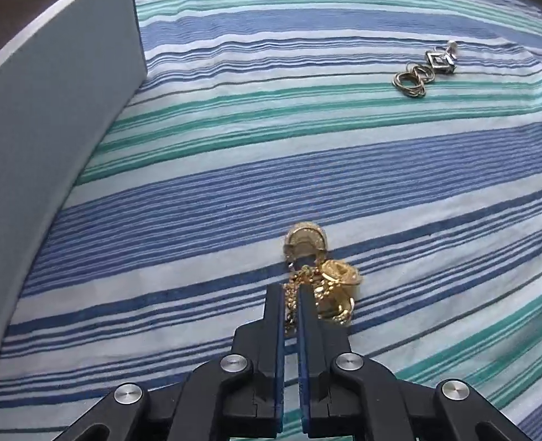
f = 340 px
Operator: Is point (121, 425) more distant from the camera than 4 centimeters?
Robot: yep
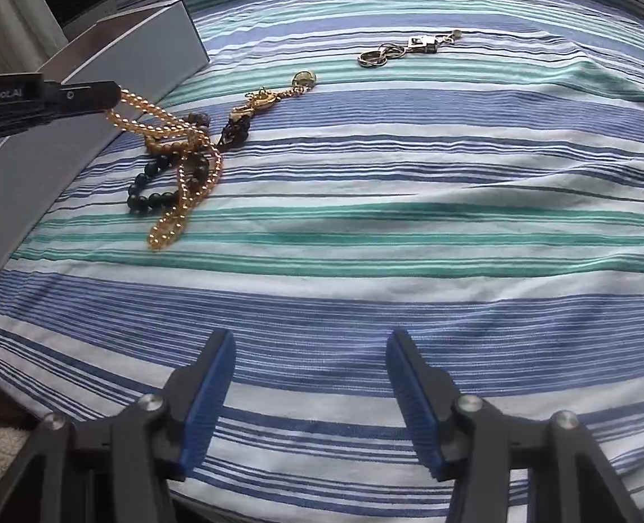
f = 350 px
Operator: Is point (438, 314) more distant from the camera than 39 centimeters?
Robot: nope
